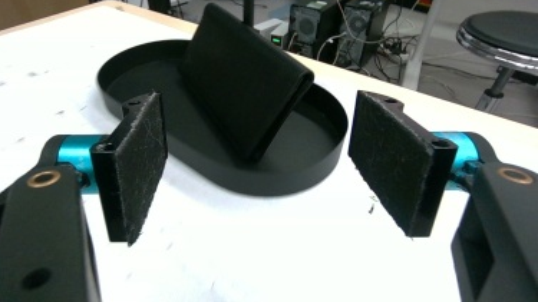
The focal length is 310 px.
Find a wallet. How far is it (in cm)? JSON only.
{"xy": [247, 83], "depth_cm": 28.3}
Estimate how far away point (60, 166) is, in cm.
7.4
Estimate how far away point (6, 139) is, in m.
0.314
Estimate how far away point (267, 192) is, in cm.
24.6
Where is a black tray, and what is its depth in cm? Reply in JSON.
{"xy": [293, 149], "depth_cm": 29.3}
